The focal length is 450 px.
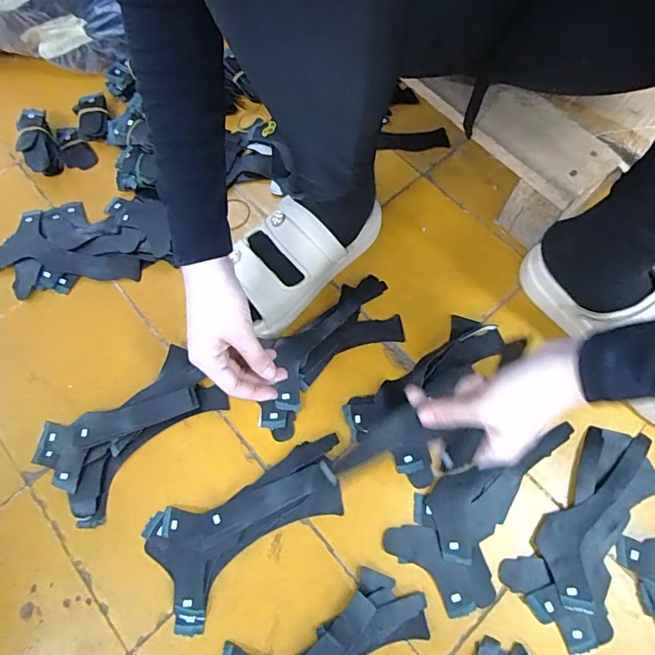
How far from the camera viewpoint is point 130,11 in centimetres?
32.9

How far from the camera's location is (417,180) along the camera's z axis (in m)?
0.606

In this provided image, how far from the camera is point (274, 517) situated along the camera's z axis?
1.483ft

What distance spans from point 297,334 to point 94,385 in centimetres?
24.1

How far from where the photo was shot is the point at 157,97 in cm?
34.3

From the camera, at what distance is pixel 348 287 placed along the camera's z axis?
551 mm

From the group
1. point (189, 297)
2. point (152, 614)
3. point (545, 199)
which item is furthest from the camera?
point (545, 199)

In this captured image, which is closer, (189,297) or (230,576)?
(189,297)

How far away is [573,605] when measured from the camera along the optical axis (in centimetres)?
41.6

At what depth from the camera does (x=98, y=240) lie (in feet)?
1.869

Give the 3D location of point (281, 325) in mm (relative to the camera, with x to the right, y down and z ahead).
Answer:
(-53, -2, 517)

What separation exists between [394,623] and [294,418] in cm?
21.4

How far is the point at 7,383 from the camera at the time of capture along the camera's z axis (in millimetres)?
512

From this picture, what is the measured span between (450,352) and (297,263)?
19.8 cm

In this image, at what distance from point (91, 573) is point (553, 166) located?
0.634 metres

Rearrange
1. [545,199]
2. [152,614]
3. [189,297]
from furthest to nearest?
[545,199] → [152,614] → [189,297]

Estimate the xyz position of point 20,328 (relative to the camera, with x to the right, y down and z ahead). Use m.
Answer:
(-0.372, 0.001, 0.541)

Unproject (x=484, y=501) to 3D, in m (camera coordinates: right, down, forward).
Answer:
(0.159, 0.177, 0.454)

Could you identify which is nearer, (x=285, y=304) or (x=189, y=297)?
(x=189, y=297)

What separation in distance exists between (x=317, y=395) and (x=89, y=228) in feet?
1.217

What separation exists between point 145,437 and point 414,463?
29.2cm

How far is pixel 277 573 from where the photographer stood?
1.439 ft
